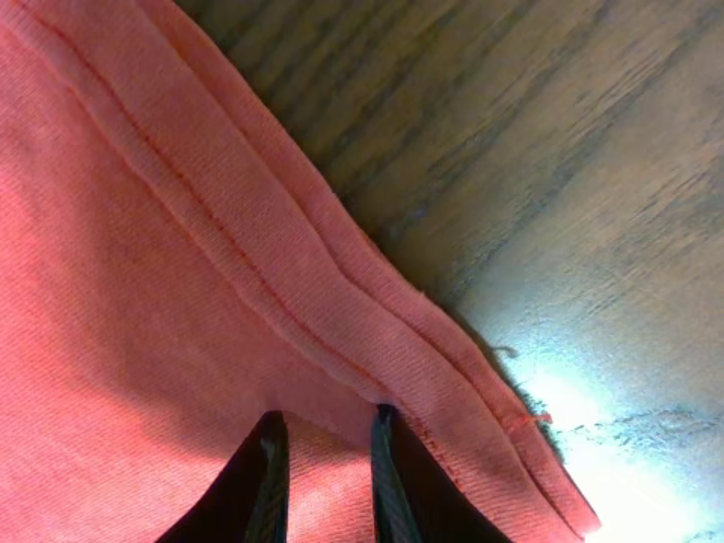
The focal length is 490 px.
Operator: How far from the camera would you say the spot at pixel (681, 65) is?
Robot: 0.080 metres
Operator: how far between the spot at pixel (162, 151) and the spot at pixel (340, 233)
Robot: 0.034 metres
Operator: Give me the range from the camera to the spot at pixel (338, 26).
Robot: 0.078 metres
